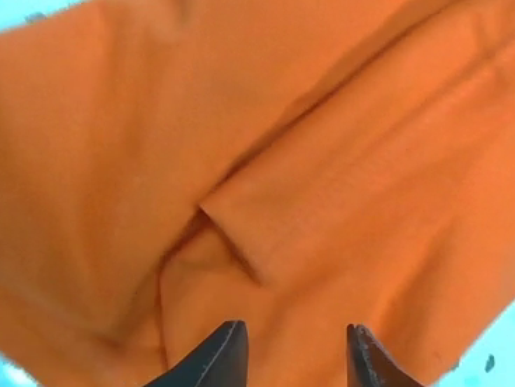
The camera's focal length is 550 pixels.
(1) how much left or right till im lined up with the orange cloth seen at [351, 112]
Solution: 1.8 centimetres to the right.
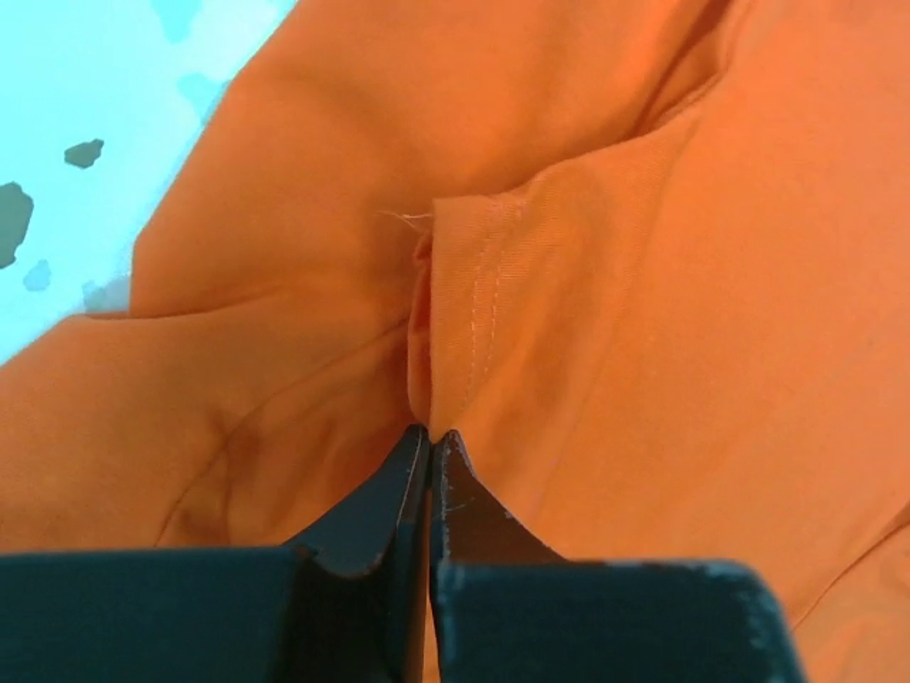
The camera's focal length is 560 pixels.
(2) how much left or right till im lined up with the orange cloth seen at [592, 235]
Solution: 4.4 centimetres to the right.
